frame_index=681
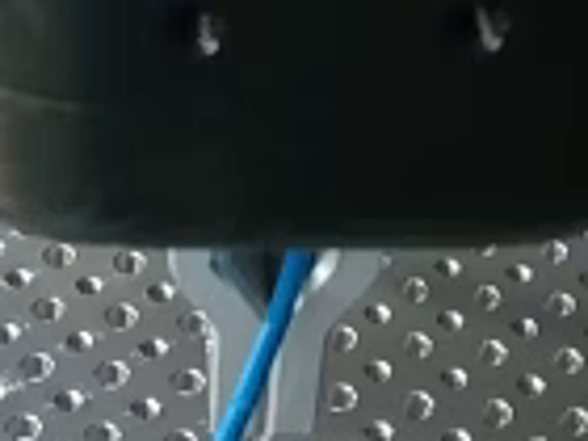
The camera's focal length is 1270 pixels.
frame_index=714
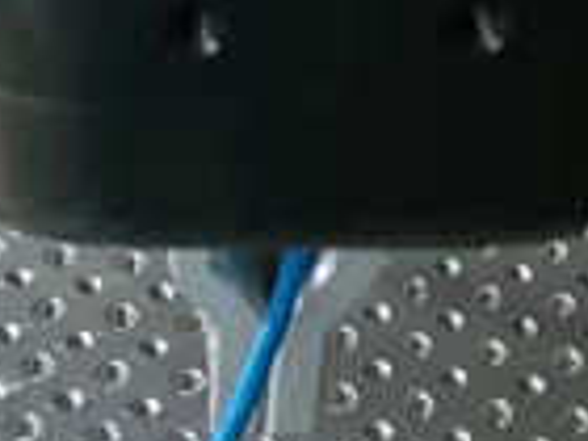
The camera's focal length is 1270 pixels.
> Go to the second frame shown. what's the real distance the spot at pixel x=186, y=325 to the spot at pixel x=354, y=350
Close to 4.6 cm.
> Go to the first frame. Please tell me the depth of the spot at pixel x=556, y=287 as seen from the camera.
That's 37.0 cm.
